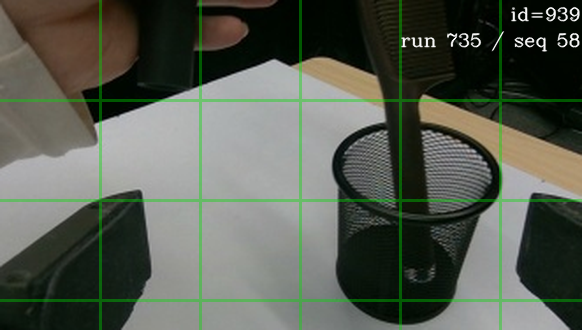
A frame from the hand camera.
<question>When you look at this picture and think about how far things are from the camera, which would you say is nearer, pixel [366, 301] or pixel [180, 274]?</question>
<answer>pixel [366, 301]</answer>
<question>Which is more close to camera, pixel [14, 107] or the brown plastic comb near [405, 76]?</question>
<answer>pixel [14, 107]</answer>
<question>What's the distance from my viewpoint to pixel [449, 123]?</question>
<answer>around 455 mm</answer>
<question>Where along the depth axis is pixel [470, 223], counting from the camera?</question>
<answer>around 197 mm</answer>
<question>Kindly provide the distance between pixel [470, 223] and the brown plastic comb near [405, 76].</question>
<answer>around 84 mm</answer>
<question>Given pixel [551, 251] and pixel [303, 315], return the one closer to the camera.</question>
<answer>pixel [551, 251]</answer>
